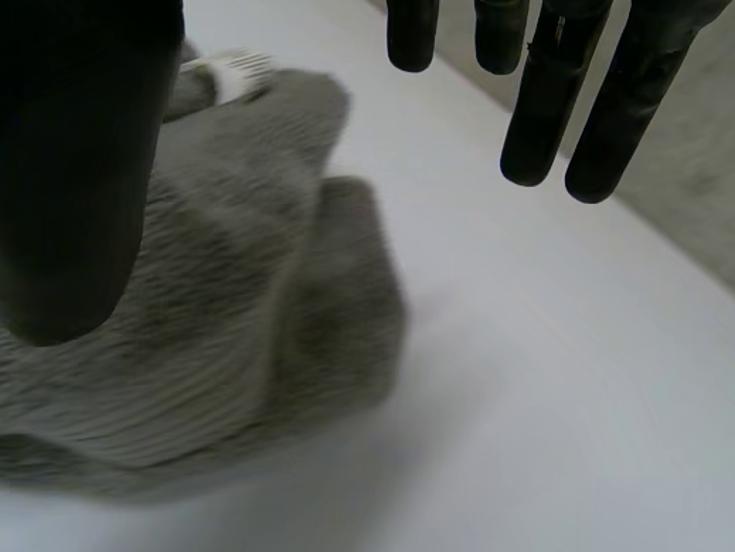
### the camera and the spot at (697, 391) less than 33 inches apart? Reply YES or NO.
YES

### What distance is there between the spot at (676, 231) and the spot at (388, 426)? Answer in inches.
Approx. 19.4 inches

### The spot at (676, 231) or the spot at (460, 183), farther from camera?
The spot at (676, 231)

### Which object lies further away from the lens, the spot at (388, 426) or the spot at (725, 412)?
The spot at (725, 412)

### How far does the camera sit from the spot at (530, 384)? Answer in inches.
Approx. 14.7 inches

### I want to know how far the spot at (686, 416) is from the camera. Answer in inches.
Approx. 16.4 inches

